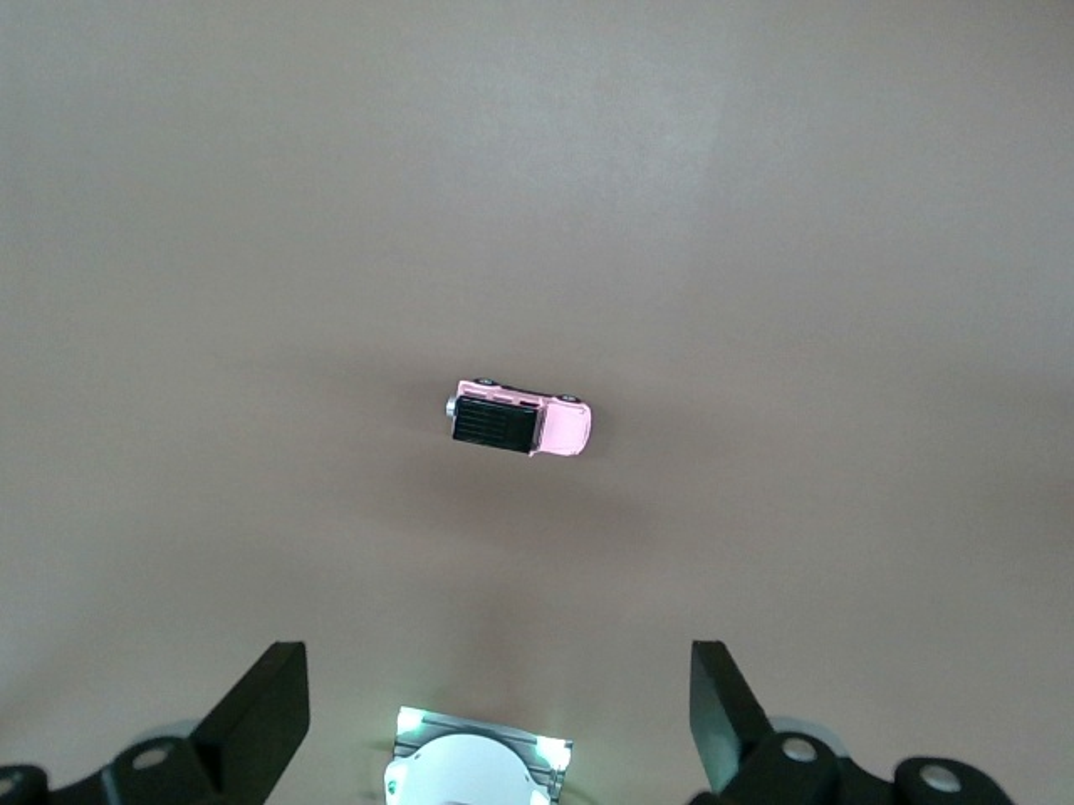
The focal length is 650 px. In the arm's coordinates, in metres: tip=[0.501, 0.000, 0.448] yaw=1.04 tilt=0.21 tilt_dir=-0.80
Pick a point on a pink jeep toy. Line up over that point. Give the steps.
Pink jeep toy: pixel (521, 421)
Where the gripper would land: (558, 334)
Error right in the image ≈ -0.032 m
Error up in the image ≈ -0.068 m
Image right, in the arm's axes = (cos(yaw), sin(yaw)) = (cos(1.04), sin(1.04)) = (0.506, 0.862)
Image up, in the arm's axes = (-sin(yaw), cos(yaw)) = (-0.862, 0.506)
Move = error right · image right + error up · image up = -0.032 · (0.506, 0.862) + (-0.068) · (-0.862, 0.506) = (0.042, -0.062) m
Target = tip + move = (0.501, 0.000) + (0.042, -0.062) = (0.543, -0.062) m
Distance to move = √(0.042² + (-0.062)²) = 0.075 m
Lined up already (within 0.02 m)? 0.075 ≥ 0.02, so no
